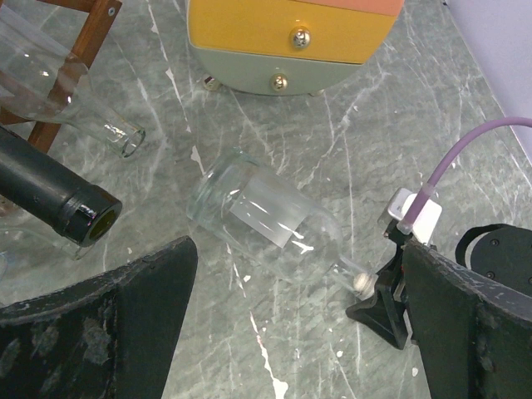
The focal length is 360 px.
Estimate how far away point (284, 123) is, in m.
0.509
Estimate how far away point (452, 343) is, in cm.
9.7
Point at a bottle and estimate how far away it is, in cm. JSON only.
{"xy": [36, 70], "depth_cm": 25.3}
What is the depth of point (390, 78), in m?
0.622
